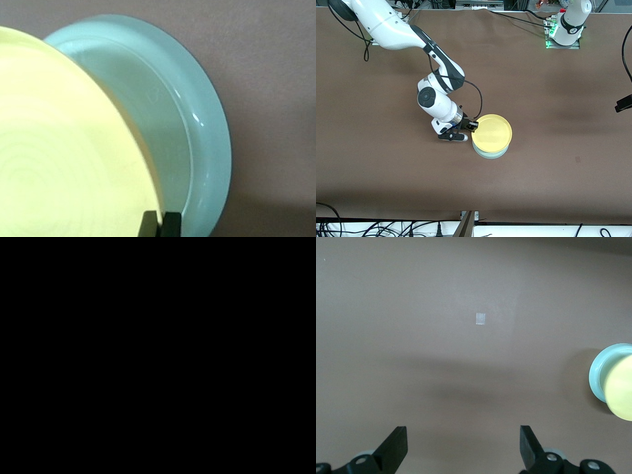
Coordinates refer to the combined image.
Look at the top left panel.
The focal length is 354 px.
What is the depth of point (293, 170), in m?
0.198
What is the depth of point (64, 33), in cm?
24.0
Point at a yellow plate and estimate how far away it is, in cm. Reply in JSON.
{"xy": [12, 160], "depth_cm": 19.8}
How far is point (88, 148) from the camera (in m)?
0.175
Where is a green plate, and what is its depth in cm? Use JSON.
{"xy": [186, 123], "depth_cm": 20.6}
